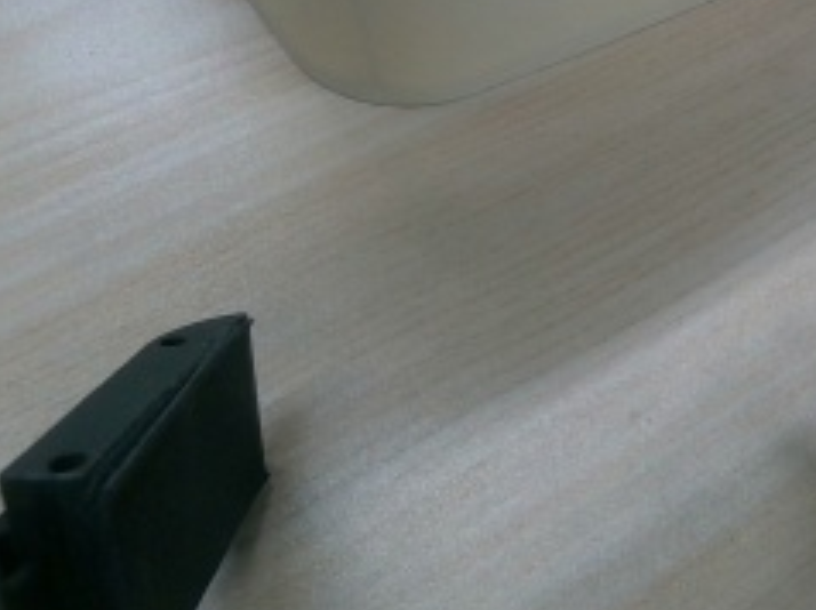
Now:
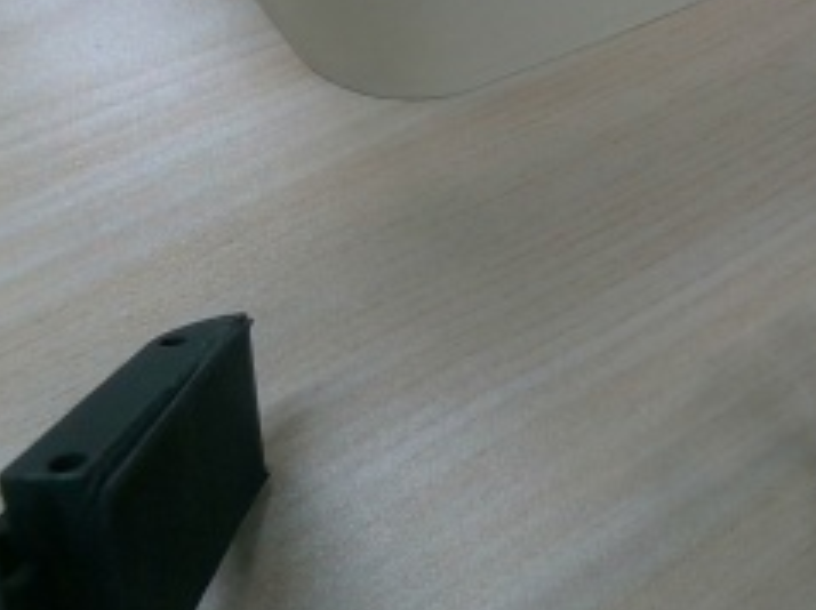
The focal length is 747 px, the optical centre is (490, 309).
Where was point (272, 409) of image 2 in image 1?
[269, 420]
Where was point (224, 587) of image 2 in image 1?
[220, 601]
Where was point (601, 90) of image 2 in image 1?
[599, 96]
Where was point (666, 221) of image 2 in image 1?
[665, 228]
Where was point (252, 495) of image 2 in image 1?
[250, 498]
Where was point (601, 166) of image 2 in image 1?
[600, 173]
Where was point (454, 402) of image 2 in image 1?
[451, 413]
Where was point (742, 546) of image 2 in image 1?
[742, 559]
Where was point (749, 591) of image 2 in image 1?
[749, 604]
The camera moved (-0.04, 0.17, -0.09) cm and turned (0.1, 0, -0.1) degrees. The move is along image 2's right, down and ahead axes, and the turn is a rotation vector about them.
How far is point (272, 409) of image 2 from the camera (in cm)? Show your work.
In image 1: (269, 420)
Lens distortion: small
With the camera's turn undone = (269, 420) rotated by (-0.1, 0, 0.1) degrees = (269, 421)
Disparity in y = 421 - 409 = 12 px
Pixels from centre = 421 - 309 = 112 px
Depth = (focal length * move down - pixels from centre * move ahead) / disparity = (747 * 0.17 - 112 * (-0.09)) / 12 = (126.99 - (-10.08)) / 12 = 137.07 / 12 = 11.4 cm
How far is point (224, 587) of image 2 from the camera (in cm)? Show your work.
In image 1: (220, 601)
Lens distortion: small
With the camera's turn undone = (220, 601) rotated by (-0.1, 0, 0.1) degrees = (219, 602)
Disparity in y = 602 - 587 = 15 px
Pixels from centre = 602 - 309 = 293 px
Depth = (focal length * move down - pixels from centre * move ahead) / disparity = (747 * 0.17 - 293 * (-0.09)) / 15 = (126.99 - (-26.37)) / 15 = 153.36 / 15 = 10.2 cm
